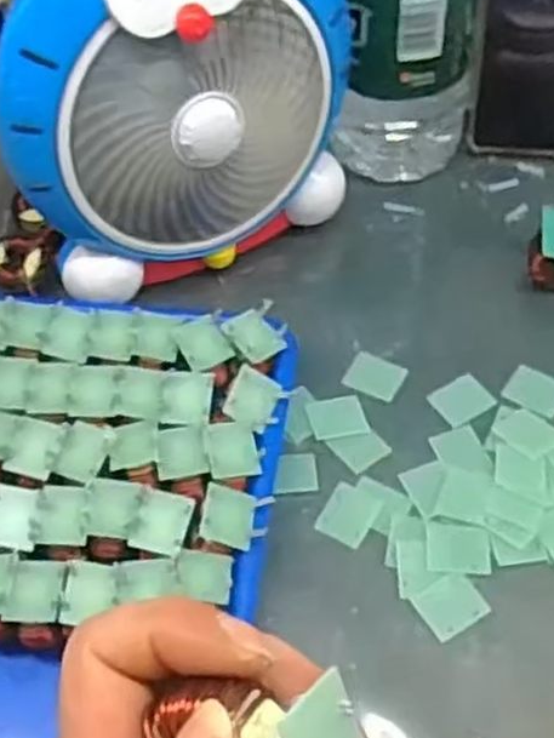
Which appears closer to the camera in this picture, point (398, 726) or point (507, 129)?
point (398, 726)

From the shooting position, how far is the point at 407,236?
74.1 cm

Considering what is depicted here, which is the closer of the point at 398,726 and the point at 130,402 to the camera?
the point at 398,726

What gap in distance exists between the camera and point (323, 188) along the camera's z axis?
2.282ft

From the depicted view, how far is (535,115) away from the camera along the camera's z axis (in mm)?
746

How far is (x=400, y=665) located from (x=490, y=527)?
0.320 feet

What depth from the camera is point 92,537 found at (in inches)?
20.57

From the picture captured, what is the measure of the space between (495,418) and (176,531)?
22.1cm

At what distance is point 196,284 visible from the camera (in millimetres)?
695

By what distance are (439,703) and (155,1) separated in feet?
1.347

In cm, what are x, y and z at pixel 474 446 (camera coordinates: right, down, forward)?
(12.2, 4.8, 59.4)

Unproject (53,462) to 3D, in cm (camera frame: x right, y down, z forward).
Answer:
(-13.2, 5.5, 55.4)

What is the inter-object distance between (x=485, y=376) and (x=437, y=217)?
145mm

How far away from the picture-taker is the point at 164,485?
0.548m

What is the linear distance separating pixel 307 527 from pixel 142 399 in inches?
4.98

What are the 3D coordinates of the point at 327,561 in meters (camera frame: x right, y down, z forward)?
(0.030, 0.112, 0.552)

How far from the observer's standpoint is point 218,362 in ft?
1.974

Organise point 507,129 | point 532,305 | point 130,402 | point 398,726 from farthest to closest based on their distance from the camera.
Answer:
point 507,129 > point 532,305 > point 130,402 > point 398,726

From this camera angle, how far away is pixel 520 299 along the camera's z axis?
687mm

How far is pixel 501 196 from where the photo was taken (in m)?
0.733

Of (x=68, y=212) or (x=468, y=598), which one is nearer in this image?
(x=468, y=598)

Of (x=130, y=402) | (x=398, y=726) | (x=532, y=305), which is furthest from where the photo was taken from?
(x=532, y=305)

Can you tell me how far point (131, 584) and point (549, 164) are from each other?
47.4 centimetres
